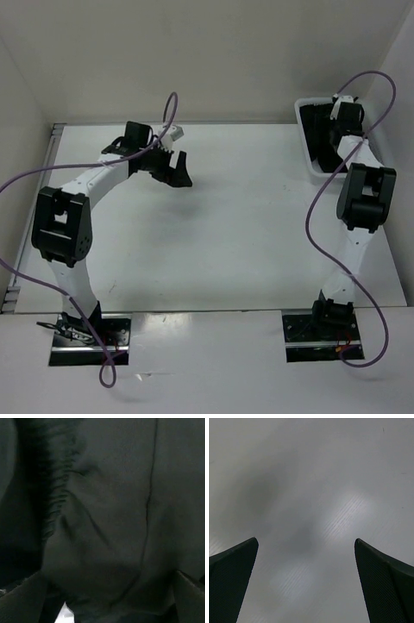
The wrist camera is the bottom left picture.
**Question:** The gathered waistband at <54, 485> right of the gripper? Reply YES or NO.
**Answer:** NO

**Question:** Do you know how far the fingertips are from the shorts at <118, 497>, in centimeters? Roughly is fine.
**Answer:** 5

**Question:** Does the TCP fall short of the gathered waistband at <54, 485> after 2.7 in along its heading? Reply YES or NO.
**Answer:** NO

